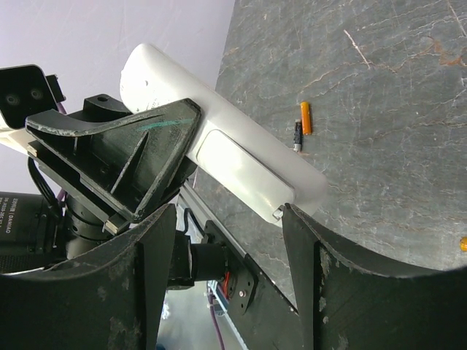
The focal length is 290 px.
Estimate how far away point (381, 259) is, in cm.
7.8
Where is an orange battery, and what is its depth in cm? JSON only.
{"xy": [307, 127], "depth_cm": 35.9}
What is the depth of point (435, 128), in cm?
23.3
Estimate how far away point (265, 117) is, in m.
0.454
